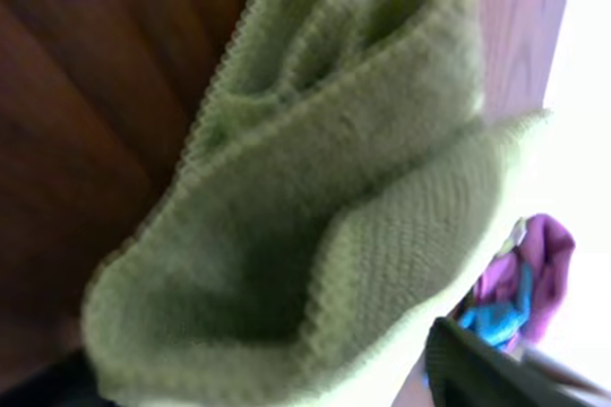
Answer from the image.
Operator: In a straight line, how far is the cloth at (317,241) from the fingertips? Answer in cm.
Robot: The cloth at (317,241) lies roughly 2.9 cm from the fingertips.
